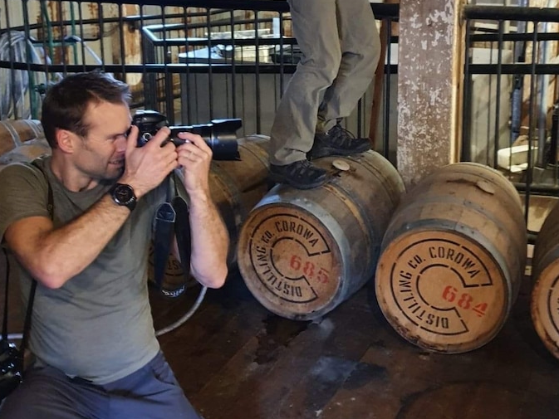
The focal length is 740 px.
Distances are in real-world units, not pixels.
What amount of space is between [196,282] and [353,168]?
84cm

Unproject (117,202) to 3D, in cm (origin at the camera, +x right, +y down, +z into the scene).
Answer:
(-38, -2, 175)

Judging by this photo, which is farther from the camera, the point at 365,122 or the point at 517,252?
the point at 365,122

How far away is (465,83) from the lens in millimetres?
3331

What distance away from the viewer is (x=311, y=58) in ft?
9.59

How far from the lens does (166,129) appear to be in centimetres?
179

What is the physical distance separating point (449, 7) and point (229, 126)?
152 centimetres

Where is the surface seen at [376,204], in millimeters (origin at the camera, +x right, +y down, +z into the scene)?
(392, -20, 2977)

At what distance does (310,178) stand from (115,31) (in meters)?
6.80

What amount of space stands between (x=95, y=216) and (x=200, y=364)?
41.5 inches

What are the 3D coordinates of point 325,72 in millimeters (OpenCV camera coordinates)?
(181, -543, 2927)

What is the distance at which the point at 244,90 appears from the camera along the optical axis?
6763 millimetres

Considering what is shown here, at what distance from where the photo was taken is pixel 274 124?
120 inches

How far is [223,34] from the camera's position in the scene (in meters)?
8.83

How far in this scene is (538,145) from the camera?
7.78 meters

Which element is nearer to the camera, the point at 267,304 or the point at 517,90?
the point at 267,304

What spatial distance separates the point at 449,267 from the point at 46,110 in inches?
54.8

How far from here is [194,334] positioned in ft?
9.37

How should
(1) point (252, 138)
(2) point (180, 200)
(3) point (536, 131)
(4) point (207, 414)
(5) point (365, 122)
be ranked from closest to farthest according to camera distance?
(2) point (180, 200), (4) point (207, 414), (1) point (252, 138), (5) point (365, 122), (3) point (536, 131)

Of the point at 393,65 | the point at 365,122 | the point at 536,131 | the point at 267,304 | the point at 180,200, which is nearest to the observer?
the point at 180,200

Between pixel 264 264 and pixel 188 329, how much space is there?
1.29 feet

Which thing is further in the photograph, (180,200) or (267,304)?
(267,304)

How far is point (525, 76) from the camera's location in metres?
8.96
